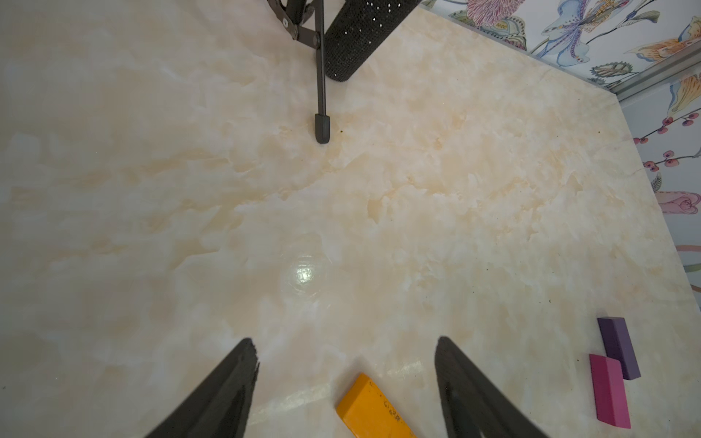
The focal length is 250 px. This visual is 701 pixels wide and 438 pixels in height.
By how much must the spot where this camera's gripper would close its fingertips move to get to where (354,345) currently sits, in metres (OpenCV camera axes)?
(0.005, 0.039, 0.082)

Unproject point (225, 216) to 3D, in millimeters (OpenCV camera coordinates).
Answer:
(-82, 2, 166)

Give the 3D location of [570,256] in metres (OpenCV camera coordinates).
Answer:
(0.286, 0.051, 0.314)

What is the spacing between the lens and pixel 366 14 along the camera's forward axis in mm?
177

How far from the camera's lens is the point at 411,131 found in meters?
0.26

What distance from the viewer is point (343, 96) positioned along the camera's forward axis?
0.23 meters

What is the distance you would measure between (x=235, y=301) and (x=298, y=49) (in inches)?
8.16

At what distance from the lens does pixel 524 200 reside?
30.5cm

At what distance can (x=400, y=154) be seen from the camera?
0.795ft

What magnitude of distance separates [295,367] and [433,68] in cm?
32.6

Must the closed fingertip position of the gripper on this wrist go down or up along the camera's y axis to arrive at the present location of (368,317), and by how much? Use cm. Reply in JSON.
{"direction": "down", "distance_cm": 2.3}

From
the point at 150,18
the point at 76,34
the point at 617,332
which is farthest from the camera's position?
the point at 617,332

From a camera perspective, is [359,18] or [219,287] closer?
[219,287]

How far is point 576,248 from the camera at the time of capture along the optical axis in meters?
0.32

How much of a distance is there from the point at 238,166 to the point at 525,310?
305 millimetres

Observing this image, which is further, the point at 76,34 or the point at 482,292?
the point at 482,292

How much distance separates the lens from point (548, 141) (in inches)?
14.43

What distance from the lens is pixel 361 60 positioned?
0.695 feet

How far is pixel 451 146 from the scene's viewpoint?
10.86 inches

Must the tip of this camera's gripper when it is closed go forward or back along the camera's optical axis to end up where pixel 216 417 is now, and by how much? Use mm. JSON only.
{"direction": "back", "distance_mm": 27}

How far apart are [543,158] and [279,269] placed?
0.39 meters

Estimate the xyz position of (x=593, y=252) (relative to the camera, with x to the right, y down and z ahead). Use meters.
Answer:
(0.337, 0.050, 0.336)

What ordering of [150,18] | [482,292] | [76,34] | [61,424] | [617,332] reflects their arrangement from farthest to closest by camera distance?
[617,332] → [482,292] → [150,18] → [76,34] → [61,424]

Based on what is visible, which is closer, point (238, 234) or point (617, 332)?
point (238, 234)

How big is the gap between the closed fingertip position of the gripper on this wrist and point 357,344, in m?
0.09

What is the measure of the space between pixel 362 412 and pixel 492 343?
0.15 meters

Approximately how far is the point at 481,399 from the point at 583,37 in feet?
2.10
